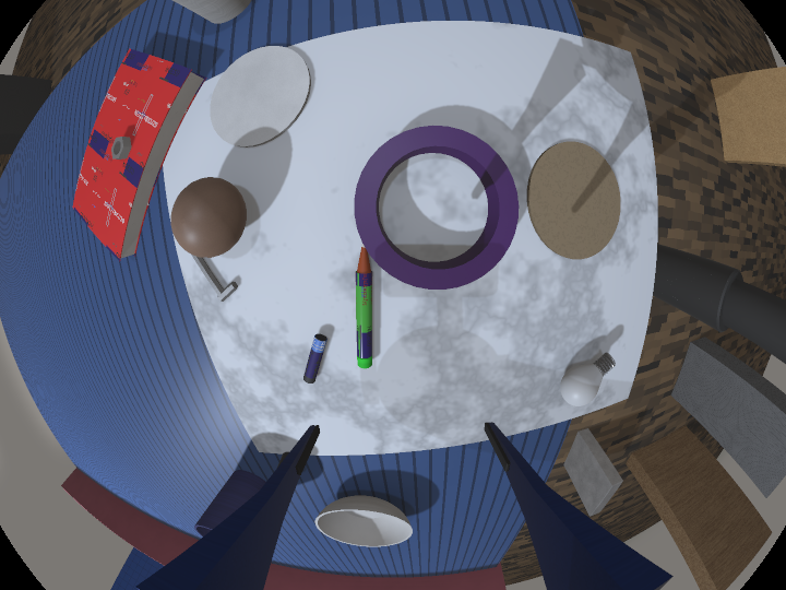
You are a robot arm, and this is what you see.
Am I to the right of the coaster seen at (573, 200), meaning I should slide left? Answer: no
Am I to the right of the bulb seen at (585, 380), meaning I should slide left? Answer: no
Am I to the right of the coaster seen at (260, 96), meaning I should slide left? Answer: yes
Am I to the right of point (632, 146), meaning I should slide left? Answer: no
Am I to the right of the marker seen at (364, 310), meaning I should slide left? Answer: yes
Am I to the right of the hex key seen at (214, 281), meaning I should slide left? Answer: yes
